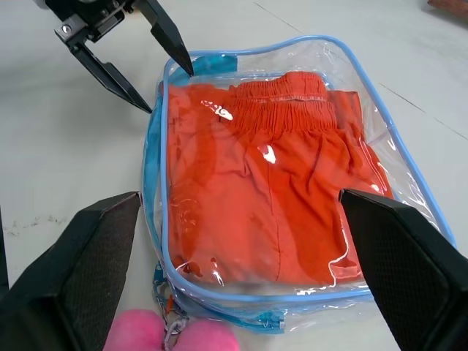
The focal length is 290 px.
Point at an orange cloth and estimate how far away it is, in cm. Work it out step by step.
Position in the image: (264, 153)
Edges: (169, 180), (385, 176)
Apparent size = √((385 − 169)² + (180 − 176)²) = 216 px
Real size ≈ 16.0 cm
Depth = focal length × real size / apparent size = 290 × 16.0 / 216 = 21.5 cm
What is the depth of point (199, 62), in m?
0.276
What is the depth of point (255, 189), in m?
0.196
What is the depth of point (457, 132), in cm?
29.0
